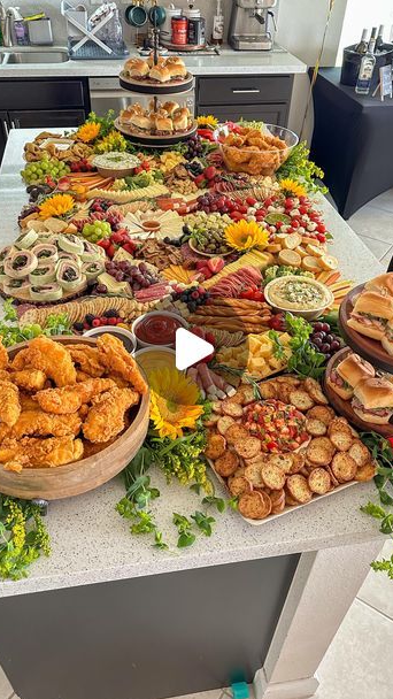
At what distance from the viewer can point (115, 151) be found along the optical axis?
8.81 feet

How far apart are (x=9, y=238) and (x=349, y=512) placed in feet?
5.11

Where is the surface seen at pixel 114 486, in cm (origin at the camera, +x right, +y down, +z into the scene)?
(-17, 29, 120)

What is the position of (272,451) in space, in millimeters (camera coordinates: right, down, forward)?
(163, 217, 1213)

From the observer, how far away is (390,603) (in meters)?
2.02

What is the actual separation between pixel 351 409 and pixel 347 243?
3.47 ft

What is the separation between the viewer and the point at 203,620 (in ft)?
4.90

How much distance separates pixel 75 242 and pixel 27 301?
28cm

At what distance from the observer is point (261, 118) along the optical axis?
13.8 feet

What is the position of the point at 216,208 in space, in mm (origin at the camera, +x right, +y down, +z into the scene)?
(80, -562, 2261)

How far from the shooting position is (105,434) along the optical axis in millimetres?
1050

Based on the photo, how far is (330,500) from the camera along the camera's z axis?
3.89 ft

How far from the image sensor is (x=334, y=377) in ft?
4.39

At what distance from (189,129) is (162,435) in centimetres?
191

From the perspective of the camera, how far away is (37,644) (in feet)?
4.69

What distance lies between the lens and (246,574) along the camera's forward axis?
137cm

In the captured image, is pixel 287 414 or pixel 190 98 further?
pixel 190 98

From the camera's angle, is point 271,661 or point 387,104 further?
point 387,104

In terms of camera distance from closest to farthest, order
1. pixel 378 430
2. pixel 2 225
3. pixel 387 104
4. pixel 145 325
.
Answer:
pixel 378 430 → pixel 145 325 → pixel 2 225 → pixel 387 104

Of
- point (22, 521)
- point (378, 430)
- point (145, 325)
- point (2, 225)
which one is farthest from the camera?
point (2, 225)

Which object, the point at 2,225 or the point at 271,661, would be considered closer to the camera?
the point at 271,661

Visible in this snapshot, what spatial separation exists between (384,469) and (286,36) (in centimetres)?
429

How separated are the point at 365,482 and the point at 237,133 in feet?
6.43
